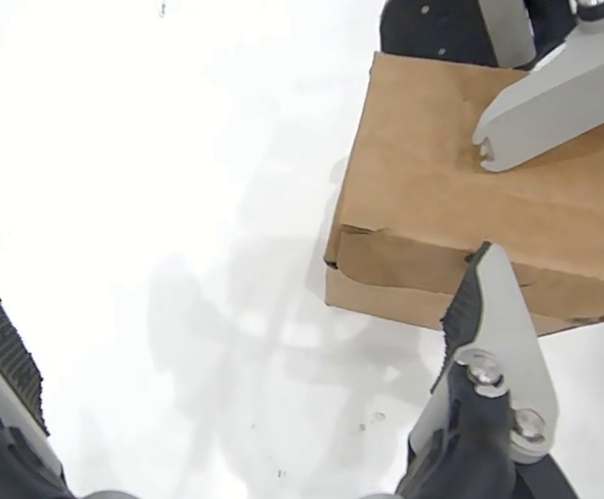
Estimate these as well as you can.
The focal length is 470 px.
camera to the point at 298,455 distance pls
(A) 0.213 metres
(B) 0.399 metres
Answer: (A)
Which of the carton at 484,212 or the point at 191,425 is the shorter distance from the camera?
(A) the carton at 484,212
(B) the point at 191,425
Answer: (A)
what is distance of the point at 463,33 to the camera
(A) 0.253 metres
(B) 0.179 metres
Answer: (B)
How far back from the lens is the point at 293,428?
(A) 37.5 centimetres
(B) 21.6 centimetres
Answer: (B)
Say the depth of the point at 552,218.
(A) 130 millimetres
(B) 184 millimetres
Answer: (A)
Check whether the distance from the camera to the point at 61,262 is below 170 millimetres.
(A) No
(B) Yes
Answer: (A)
